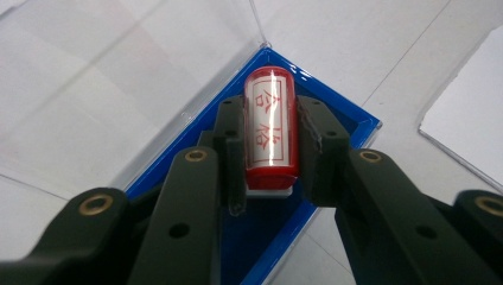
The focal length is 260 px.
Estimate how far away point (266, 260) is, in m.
0.124
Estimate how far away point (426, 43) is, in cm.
17.7
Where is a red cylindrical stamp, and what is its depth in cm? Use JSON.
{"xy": [269, 130], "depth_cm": 10.1}
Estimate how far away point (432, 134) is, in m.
0.154
